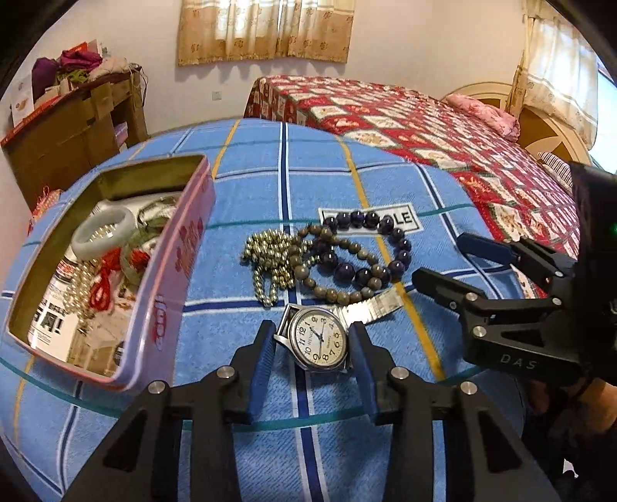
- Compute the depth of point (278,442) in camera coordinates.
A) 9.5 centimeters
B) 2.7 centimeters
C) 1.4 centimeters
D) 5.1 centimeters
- A)
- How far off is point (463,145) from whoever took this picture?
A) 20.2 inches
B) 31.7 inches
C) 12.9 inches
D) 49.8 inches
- A)
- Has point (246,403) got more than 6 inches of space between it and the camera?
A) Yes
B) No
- B)
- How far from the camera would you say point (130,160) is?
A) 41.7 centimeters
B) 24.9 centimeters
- B)
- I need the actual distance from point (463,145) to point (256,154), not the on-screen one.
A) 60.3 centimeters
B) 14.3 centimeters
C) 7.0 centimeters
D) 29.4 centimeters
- A)
